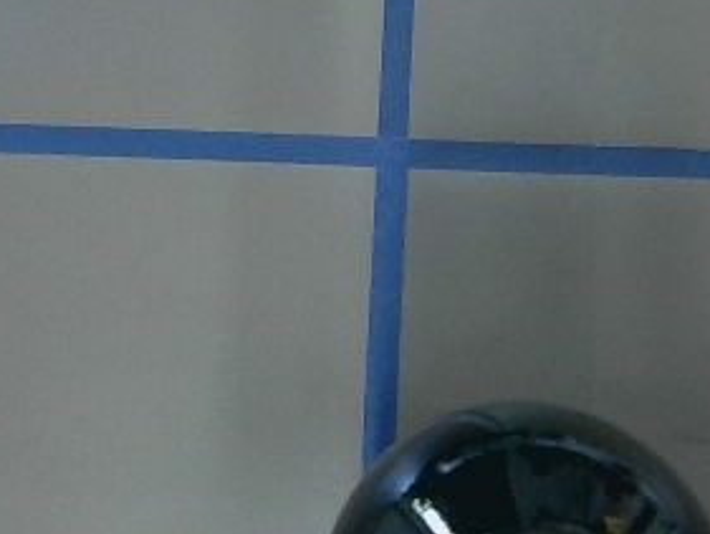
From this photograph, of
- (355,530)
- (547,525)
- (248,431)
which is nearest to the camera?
(547,525)

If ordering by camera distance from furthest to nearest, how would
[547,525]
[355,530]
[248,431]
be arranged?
[248,431] > [355,530] > [547,525]

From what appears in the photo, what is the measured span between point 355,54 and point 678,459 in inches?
6.41

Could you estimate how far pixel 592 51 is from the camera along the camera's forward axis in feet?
1.24

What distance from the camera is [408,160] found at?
14.77 inches

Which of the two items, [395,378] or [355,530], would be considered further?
[395,378]

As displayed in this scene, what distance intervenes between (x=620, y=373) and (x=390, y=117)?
10.8 centimetres

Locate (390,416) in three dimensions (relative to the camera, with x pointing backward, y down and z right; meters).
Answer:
(-0.363, 0.045, 0.011)

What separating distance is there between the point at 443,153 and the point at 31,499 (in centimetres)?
16.6

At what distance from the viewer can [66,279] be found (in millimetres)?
375

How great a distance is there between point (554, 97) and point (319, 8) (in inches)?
3.27

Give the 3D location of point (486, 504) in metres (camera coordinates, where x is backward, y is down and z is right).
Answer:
(-0.198, 0.039, 0.022)

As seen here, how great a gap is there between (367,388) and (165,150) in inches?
3.96

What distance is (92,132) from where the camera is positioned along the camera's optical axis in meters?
0.38

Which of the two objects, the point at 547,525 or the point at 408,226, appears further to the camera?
the point at 408,226

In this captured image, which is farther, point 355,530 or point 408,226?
point 408,226

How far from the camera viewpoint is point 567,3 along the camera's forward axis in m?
0.38

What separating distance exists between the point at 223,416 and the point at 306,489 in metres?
0.03

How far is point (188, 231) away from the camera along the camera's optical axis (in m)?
0.38

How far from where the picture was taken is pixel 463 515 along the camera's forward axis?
19.8 cm

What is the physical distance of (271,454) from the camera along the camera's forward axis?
363 mm

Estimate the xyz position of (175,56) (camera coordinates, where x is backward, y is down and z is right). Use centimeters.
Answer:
(-38.4, -6.9, -5.9)

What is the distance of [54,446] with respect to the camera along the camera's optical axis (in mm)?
367
